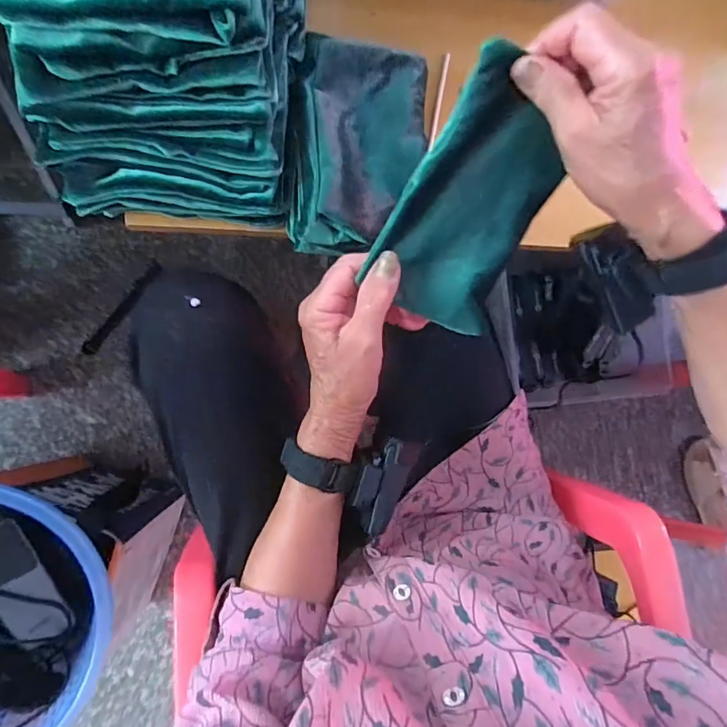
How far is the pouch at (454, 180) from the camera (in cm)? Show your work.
Edge pixels: (525, 51), (400, 285)
Physical size ≈ 17.5 cm
Apparent size = √((525 − 400)² + (285 − 51)²) = 265 px
Focal length ≈ 470 px
Distance from the camera = focal length × physical size ÷ apparent size = 470 × 17.5 ÷ 265 = 31.0 cm
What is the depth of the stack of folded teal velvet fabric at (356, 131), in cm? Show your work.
Edge pixels: (352, 42), (344, 253)
Physical size ≈ 17.2 cm
Apparent size = √((352 − 344)² + (253 − 42)²) = 211 px
Distance from the camera = focal length × physical size ÷ apparent size = 470 × 17.2 ÷ 211 = 38.3 cm
